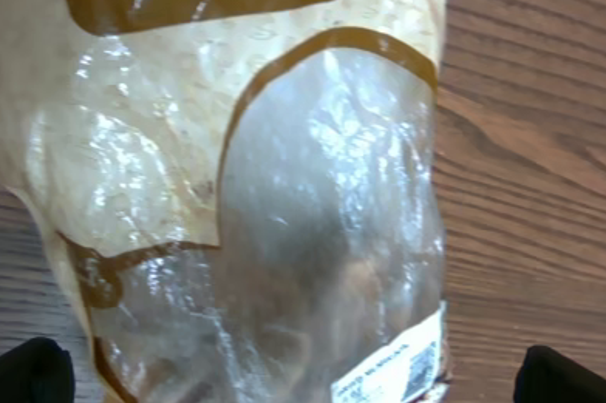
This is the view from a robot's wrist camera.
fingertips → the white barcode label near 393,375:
2.9 inches.
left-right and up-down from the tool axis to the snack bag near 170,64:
Left: 1.0 inches / up: 2.0 inches.
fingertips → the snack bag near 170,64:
2.6 inches.
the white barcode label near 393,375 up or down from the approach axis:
Down.
